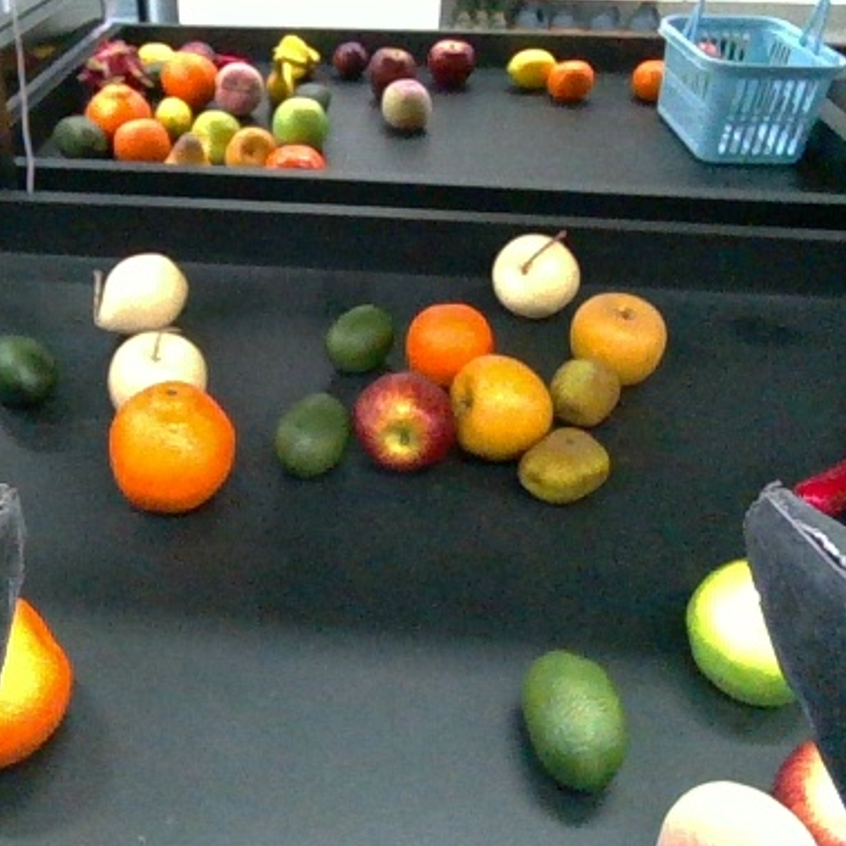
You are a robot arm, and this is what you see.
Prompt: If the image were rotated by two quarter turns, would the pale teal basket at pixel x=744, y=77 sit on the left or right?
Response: left

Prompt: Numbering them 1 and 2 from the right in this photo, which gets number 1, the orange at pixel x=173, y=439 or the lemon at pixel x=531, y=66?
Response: the lemon

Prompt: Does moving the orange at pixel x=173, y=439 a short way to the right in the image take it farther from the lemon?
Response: no

